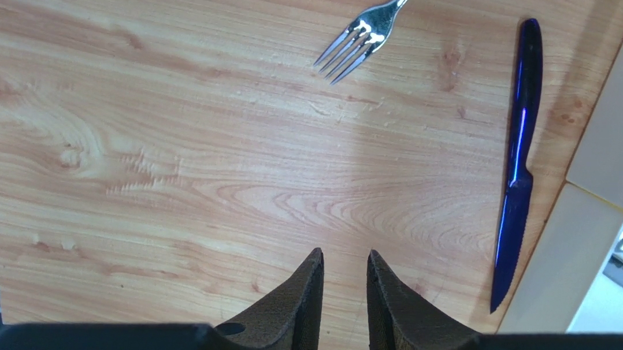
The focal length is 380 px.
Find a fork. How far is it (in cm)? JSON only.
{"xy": [366, 33], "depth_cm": 24.1}
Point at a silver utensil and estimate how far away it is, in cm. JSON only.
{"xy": [617, 270], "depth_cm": 28.3}
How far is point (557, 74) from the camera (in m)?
0.247
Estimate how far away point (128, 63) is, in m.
0.254
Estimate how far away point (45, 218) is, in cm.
29.5
